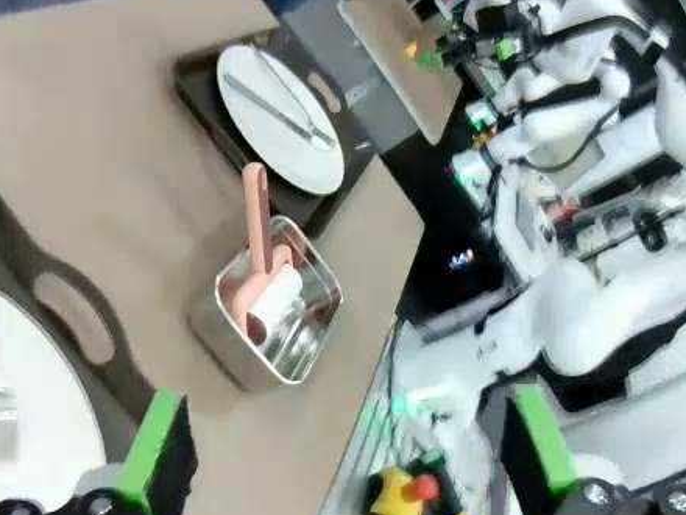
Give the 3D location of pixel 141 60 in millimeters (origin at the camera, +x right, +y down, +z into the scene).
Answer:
(-244, -238, 628)

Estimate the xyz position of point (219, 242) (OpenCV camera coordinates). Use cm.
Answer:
(-13.4, -1.6, 60.4)

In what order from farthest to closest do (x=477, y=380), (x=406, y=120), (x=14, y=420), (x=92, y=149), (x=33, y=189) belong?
(x=406, y=120) > (x=477, y=380) > (x=92, y=149) > (x=33, y=189) > (x=14, y=420)

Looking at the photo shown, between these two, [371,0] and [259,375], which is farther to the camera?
[371,0]

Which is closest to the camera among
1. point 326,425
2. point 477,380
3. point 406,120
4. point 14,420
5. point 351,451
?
point 14,420

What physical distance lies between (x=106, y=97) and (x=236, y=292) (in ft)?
0.84

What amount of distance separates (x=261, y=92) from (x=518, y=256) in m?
1.56

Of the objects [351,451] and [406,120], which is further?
[406,120]

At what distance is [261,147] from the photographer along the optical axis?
0.71 meters

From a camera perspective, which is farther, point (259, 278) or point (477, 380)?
point (477, 380)

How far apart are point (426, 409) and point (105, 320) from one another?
71.9 cm

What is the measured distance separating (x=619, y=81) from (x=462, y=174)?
2.145 ft

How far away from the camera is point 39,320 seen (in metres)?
0.39

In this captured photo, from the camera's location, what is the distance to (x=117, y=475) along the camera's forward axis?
0.10 meters

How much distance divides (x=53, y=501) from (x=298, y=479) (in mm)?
261

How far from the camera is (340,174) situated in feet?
2.81

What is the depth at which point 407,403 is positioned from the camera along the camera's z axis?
101.9cm

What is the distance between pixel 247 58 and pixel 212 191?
0.27 metres

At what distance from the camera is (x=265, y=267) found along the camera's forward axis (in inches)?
21.86

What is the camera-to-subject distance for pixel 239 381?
52.7 centimetres

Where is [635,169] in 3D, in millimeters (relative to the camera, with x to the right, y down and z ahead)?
(2409, -715, 4206)

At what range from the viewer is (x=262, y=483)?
49.4cm

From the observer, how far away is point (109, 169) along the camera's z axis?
0.52 meters
